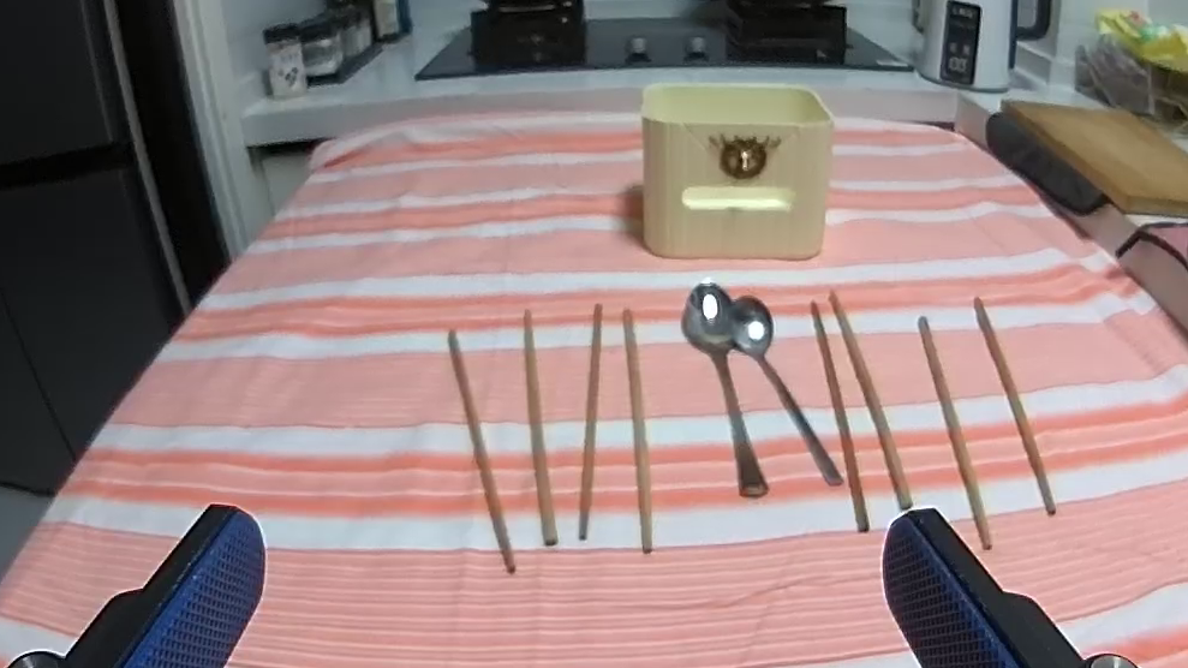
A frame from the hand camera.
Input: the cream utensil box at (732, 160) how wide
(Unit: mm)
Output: 158 millimeters
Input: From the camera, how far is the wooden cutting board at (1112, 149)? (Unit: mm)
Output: 653 millimeters
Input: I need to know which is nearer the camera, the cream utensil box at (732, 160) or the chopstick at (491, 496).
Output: The chopstick
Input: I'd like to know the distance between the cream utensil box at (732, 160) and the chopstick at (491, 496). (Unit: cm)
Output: 34.3 centimeters
